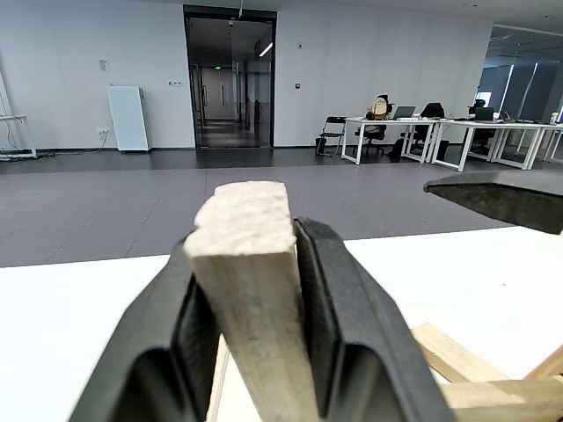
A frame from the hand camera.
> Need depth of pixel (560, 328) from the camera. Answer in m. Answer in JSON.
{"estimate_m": 0.315}
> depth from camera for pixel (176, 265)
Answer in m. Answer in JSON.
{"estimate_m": 0.067}
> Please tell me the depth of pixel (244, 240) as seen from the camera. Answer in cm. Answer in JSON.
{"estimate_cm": 6.2}
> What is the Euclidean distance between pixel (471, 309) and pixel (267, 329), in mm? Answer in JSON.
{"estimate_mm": 383}
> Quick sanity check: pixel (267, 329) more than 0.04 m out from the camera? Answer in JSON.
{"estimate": true}
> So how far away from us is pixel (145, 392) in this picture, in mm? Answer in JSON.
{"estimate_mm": 53}
